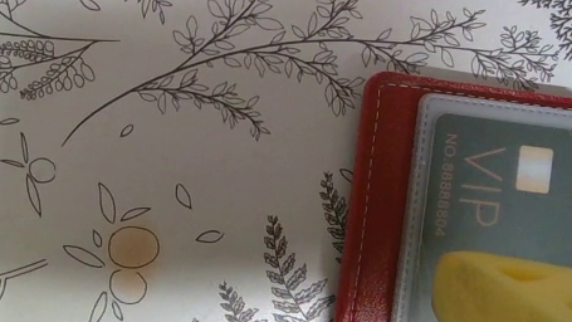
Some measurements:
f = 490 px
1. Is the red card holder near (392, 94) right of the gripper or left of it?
right
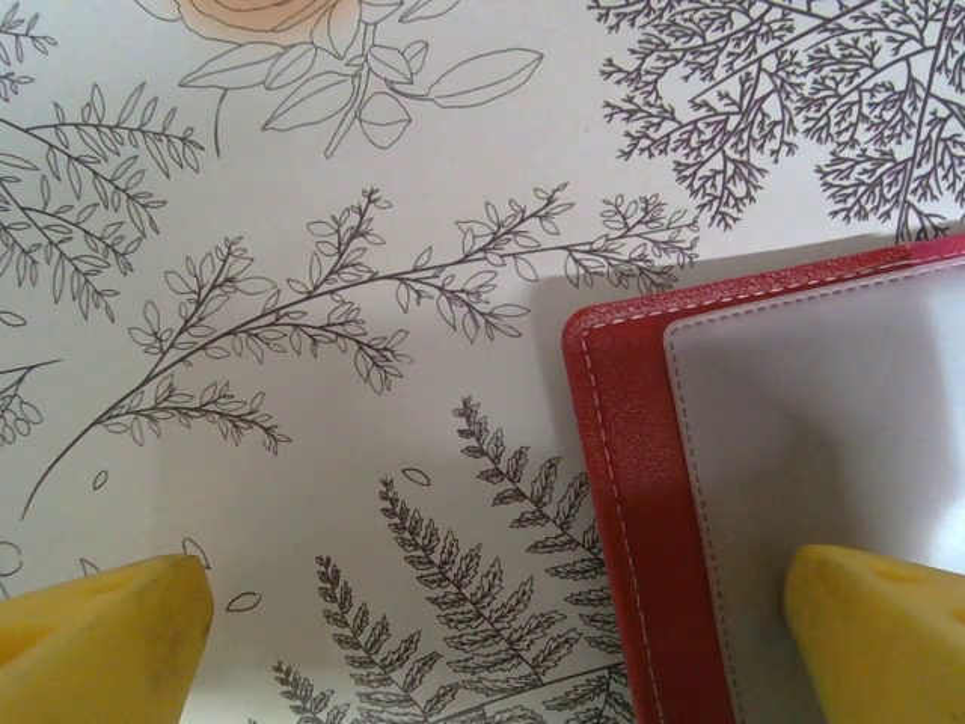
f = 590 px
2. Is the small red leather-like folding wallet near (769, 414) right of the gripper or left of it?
right
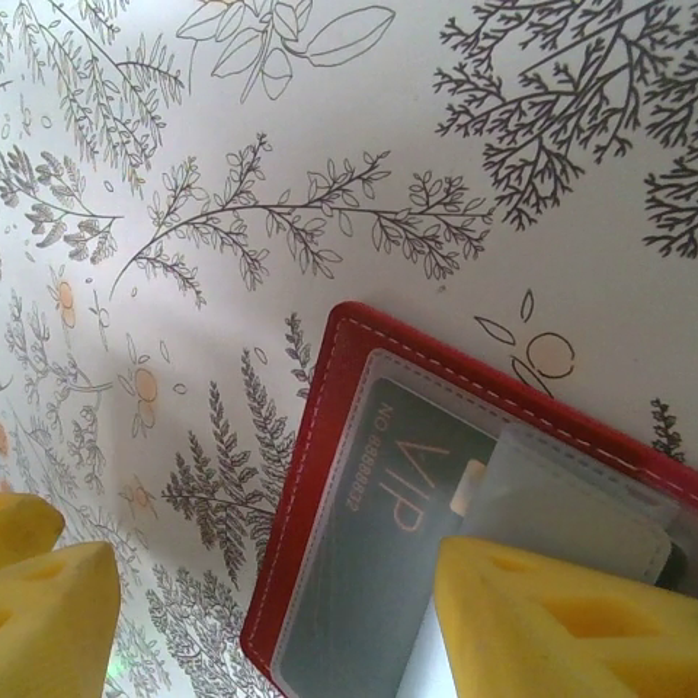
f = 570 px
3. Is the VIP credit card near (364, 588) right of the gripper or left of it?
right
